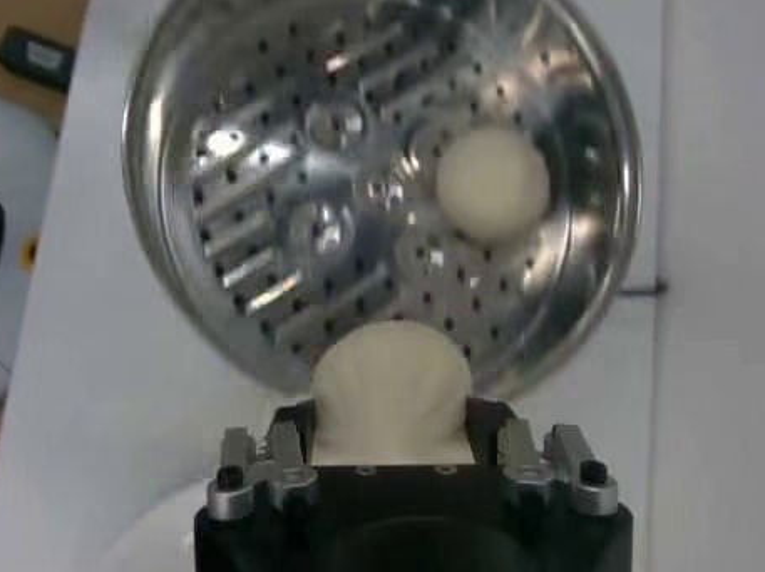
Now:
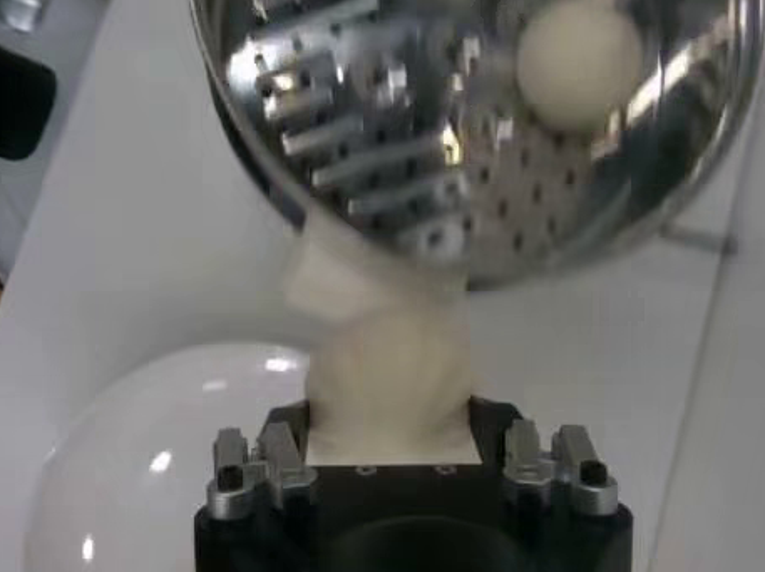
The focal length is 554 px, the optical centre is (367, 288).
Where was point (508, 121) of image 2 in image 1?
[438, 246]
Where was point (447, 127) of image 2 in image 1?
[386, 262]
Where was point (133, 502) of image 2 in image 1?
out of view
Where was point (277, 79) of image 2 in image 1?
[227, 252]
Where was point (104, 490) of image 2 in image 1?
out of view
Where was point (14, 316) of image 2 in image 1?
[7, 490]
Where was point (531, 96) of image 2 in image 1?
[456, 217]
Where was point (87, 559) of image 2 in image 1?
out of view
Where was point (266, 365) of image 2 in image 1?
hidden
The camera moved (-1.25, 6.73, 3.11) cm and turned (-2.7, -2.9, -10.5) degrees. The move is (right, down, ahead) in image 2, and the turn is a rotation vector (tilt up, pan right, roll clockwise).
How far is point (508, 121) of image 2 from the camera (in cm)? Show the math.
In image 1: (438, 246)
Lens distortion: small
Corrected for the turn = (438, 246) rotated by (2.7, 2.9, 10.5) degrees = (476, 236)
Disparity in y = 236 - 121 = 115 px
Pixels from centre = 236 - 288 = -52 px
Depth = (focal length * move down - pixels from centre * move ahead) / disparity = (554 * 6.73 - (-52) * 3.11) / 115 = (3728.42 - (-161.72)) / 115 = 3890.14 / 115 = 33.8 cm
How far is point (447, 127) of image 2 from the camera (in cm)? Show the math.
In image 1: (386, 262)
Lens distortion: small
Corrected for the turn = (386, 262) rotated by (2.7, 2.9, 10.5) degrees = (421, 242)
Disparity in y = 242 - 127 = 115 px
Pixels from centre = 242 - 288 = -46 px
Depth = (focal length * move down - pixels from centre * move ahead) / disparity = (554 * 6.73 - (-46) * 3.11) / 115 = (3728.42 - (-143.06)) / 115 = 3871.48 / 115 = 33.7 cm
